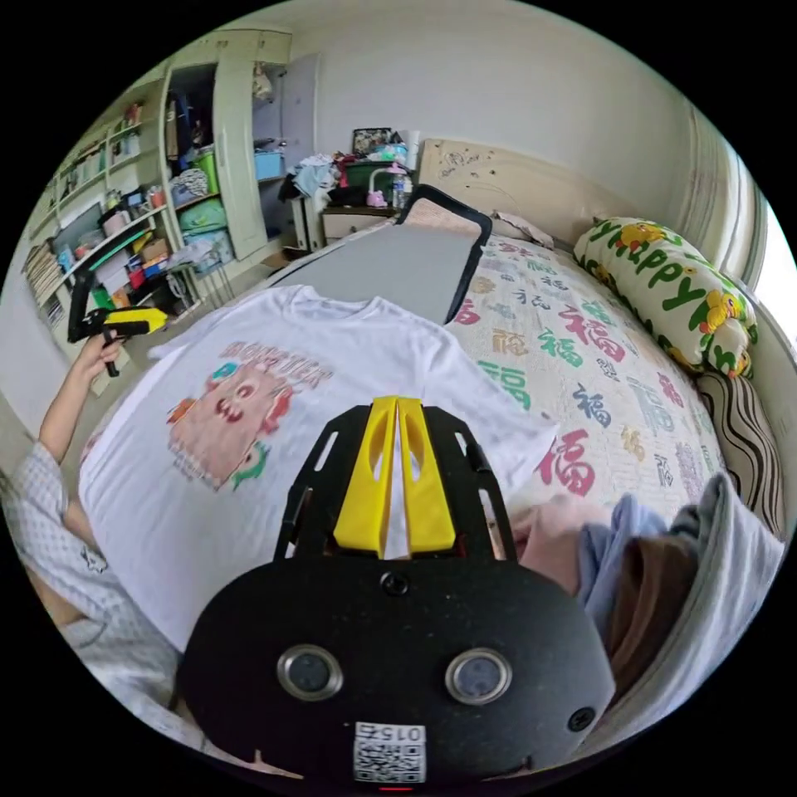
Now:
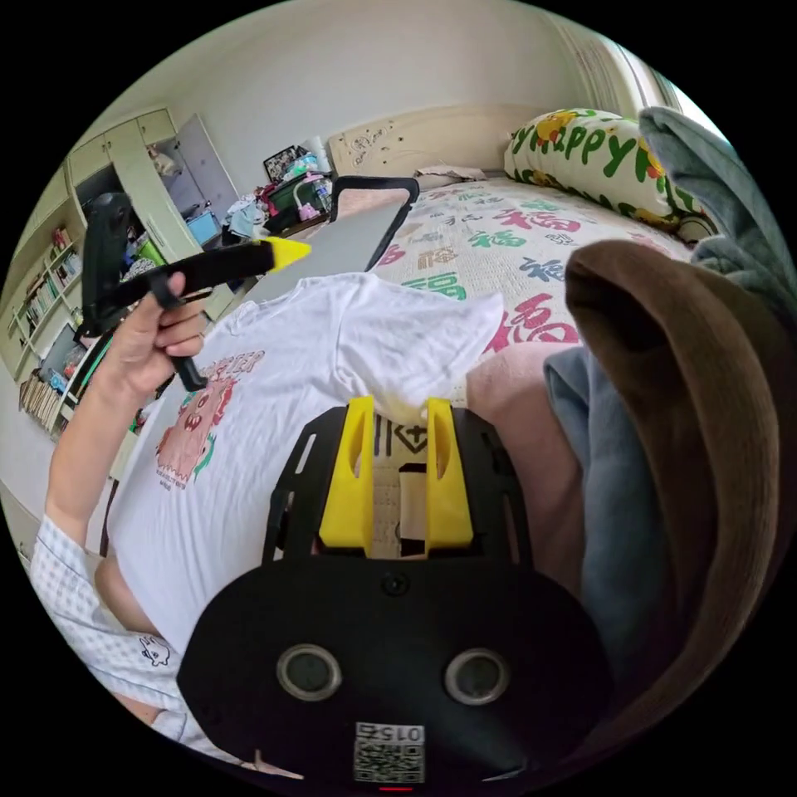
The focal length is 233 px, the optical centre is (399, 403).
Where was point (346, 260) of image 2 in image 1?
[419, 294]
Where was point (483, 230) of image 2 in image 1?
[551, 329]
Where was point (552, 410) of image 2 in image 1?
[577, 552]
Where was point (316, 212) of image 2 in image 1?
[384, 203]
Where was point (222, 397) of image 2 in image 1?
[275, 402]
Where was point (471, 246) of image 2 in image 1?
[539, 346]
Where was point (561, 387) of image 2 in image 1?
[588, 543]
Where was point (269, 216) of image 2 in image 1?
[337, 185]
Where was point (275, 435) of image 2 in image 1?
hidden
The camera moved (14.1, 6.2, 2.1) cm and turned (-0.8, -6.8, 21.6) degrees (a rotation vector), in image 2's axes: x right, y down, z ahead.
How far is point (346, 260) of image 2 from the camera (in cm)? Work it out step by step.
Same point in image 1: (419, 294)
Lens distortion: too large to triangulate
Estimated depth: about 49.6 cm
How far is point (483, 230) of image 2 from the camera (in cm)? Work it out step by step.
Same point in image 1: (551, 329)
Lens distortion: too large to triangulate
Estimated depth: about 42.3 cm
